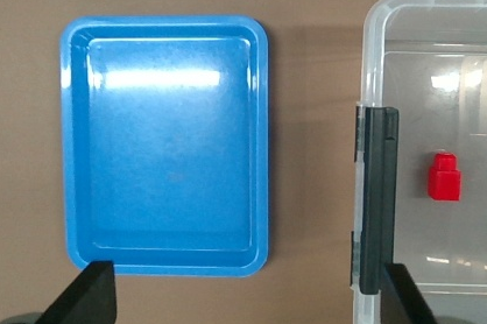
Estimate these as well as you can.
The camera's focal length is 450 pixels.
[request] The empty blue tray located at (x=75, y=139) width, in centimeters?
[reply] About 26.5 centimeters.
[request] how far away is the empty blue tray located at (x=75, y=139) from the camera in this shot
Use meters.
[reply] Roughly 0.582 meters from the viewpoint.
